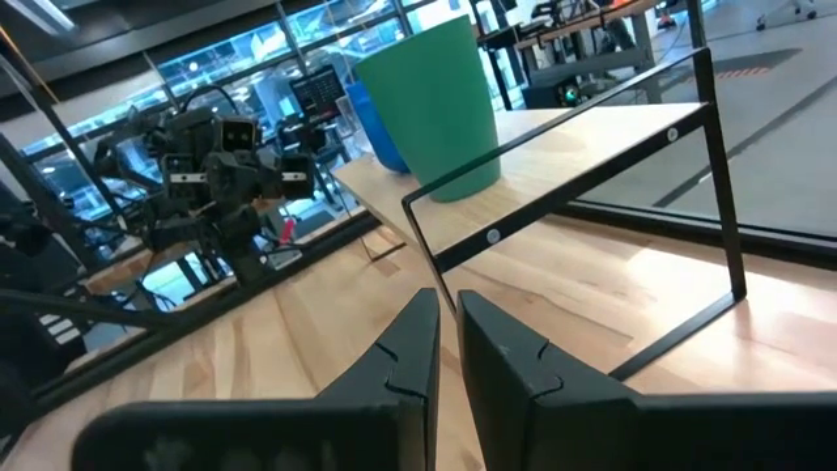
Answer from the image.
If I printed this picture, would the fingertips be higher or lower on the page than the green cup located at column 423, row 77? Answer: Lower
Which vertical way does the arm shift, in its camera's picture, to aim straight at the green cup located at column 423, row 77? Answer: Up
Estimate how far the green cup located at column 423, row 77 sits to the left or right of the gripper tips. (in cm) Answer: Left: 0.7cm
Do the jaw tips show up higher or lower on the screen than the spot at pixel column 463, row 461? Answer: Higher
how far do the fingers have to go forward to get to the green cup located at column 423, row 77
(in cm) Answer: 15.9cm
